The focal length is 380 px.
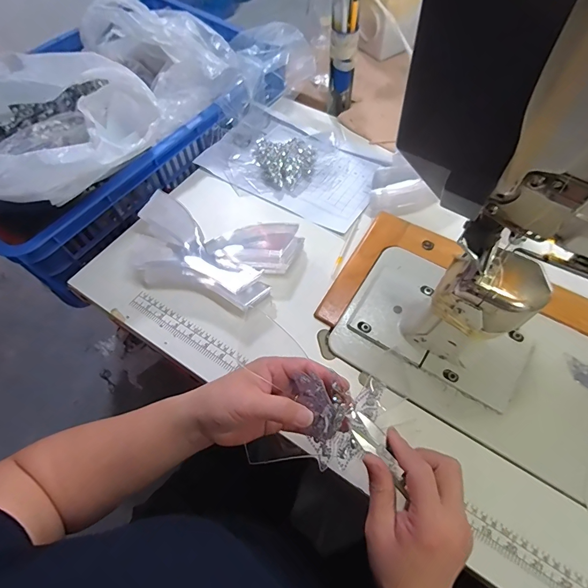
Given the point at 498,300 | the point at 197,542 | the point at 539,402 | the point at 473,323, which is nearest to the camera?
the point at 197,542

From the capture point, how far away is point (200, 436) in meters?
0.335

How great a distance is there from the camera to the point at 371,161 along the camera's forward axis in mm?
636

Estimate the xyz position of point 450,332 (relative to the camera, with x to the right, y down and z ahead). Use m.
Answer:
(0.181, 0.045, 0.436)

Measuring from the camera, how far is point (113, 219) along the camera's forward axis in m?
0.608

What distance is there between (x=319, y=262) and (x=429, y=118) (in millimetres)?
359

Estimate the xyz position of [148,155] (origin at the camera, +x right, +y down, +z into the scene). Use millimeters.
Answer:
(-224, -213, 579)

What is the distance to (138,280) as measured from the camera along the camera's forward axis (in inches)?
20.43

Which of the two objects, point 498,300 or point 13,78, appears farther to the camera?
point 13,78

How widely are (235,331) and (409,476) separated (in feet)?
0.895

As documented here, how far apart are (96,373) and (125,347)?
0.301 m

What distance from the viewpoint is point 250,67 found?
2.135 ft

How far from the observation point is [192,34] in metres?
0.706

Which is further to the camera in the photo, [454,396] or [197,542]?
[454,396]

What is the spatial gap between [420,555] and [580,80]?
28.5cm

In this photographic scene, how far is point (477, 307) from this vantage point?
31.8cm

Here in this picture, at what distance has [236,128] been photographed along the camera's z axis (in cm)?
68.5

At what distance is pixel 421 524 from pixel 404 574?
3.7cm

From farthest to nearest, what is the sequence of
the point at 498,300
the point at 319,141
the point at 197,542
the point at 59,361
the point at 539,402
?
the point at 59,361
the point at 319,141
the point at 539,402
the point at 498,300
the point at 197,542

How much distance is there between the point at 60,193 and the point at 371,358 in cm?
44.6

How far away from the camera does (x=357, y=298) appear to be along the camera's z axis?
1.628 feet

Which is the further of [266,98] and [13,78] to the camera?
[266,98]

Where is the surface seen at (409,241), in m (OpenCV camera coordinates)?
(0.161, -0.074, 0.526)
